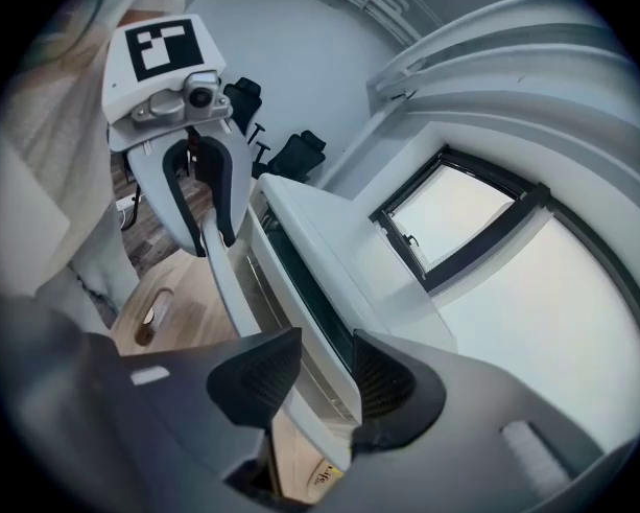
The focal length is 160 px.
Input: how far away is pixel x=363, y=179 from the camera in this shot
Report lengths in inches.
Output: ~54.9 inches
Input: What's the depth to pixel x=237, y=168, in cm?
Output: ~11.6 centimetres
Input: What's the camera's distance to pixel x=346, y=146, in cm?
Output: ~179.1 centimetres
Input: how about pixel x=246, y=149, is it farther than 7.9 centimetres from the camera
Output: yes
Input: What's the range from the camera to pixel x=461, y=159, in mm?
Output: ~788 millimetres
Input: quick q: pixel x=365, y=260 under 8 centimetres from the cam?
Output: no
